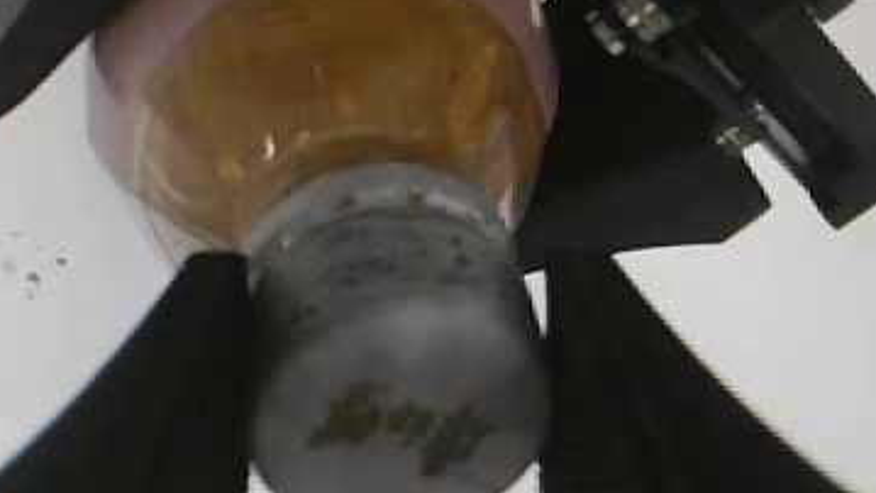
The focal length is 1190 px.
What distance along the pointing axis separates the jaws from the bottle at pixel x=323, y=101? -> 0.013 m
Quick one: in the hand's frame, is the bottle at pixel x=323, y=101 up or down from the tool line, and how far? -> 0.022 m up
